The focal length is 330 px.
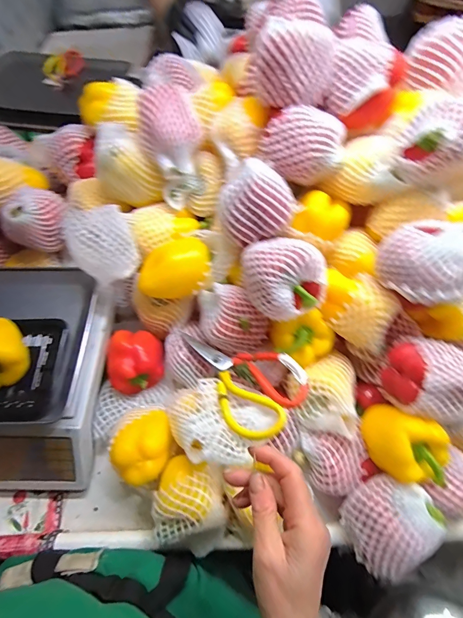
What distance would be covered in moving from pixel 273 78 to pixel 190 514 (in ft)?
1.80

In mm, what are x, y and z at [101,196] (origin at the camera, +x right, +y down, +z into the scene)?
(-209, -182, 537)

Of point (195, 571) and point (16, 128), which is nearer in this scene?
point (195, 571)

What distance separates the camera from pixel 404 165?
1.400 feet

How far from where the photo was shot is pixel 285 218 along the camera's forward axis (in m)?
0.43

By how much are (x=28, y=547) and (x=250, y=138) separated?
0.61 meters

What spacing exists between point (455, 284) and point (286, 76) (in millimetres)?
327

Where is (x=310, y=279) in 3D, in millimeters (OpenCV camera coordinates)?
(96, -36, 407)

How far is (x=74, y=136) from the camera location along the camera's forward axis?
21.73 inches

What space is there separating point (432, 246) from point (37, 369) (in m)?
0.51

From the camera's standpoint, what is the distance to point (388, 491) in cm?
39.1

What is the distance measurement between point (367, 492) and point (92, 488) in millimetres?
373

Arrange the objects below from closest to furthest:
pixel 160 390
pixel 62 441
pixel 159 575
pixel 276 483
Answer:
pixel 276 483, pixel 159 575, pixel 62 441, pixel 160 390

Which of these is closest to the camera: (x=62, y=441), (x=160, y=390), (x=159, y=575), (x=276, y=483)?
(x=276, y=483)

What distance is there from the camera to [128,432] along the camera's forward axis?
1.414 feet

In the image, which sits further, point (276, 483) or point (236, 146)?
point (236, 146)

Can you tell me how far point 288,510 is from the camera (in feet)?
0.85

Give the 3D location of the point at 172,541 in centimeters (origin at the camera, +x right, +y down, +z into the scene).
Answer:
(-7.1, 27.8, 39.9)

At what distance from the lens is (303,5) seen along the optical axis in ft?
1.78

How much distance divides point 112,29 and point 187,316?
127.1cm

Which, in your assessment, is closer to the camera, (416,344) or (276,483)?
(276,483)

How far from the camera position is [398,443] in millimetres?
391

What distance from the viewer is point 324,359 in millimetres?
471
